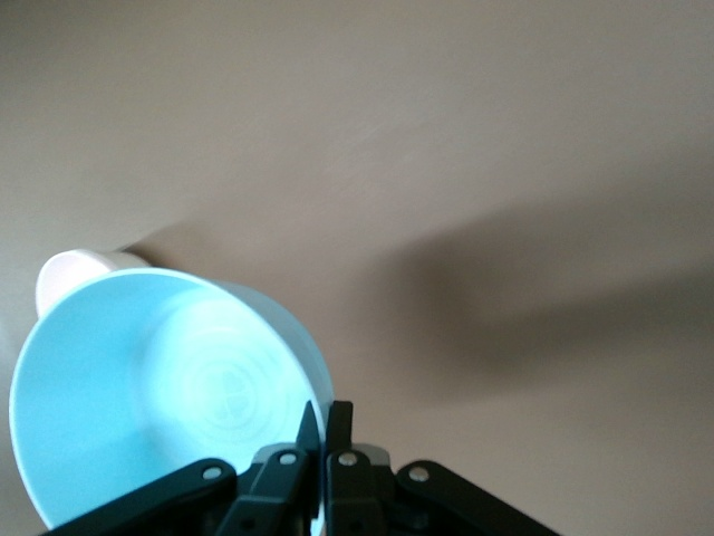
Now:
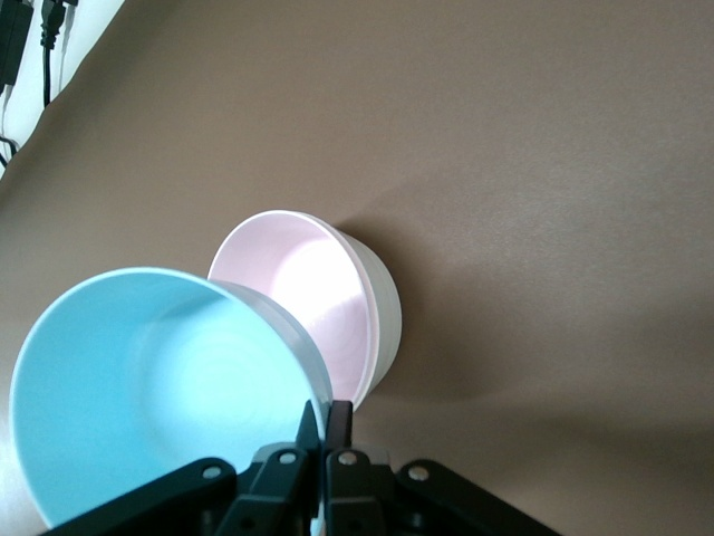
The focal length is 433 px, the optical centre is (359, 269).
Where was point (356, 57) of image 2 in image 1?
[124, 136]
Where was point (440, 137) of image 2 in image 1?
[179, 205]
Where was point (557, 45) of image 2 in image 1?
[234, 166]
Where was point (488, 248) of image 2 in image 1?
[209, 275]
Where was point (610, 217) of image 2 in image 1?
[262, 267]
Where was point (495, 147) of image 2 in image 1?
[209, 219]
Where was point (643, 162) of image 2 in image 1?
[274, 242]
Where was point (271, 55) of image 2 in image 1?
[62, 113]
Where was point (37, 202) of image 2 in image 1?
out of view
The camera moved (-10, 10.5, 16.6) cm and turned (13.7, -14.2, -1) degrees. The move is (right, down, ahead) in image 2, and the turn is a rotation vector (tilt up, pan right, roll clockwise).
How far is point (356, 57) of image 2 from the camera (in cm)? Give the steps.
Match in image 1: (124, 136)
Lens distortion: small
Corrected for the turn = (124, 136) rotated by (-13.7, 14.2, 1) degrees = (257, 248)
Shift in y = 248 - 57 = 191 px
Pixels from centre = 248 - 269 = -21 px
Depth = (focal length * move down - pixels from centre * move ahead) / shift = (433 * 10.5 - (-21) * 16.6) / 191 = (4546.5 - (-348.6)) / 191 = 4895.1 / 191 = 25.6 cm
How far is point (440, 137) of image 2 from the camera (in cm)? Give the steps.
Match in image 1: (179, 205)
Lens distortion: small
Corrected for the turn = (179, 205) rotated by (-13.7, 14.2, 1) degrees = (297, 308)
Shift in y = 308 - 137 = 171 px
Pixels from centre = 308 - 269 = 39 px
Depth = (focal length * move down - pixels from centre * move ahead) / shift = (433 * 10.5 - 39 * 16.6) / 171 = (4546.5 - 647.4) / 171 = 3899.1 / 171 = 22.8 cm
